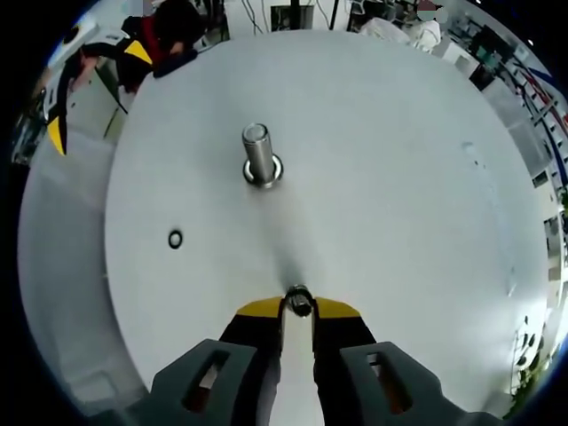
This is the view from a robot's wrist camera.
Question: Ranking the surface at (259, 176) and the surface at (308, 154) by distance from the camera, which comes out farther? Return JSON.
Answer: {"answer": "surface at (308, 154)"}

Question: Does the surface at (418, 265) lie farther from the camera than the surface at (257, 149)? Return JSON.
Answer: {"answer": true}

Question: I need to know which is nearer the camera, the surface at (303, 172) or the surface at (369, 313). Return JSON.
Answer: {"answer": "surface at (369, 313)"}

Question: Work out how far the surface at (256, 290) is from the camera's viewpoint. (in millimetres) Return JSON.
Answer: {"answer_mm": 148}

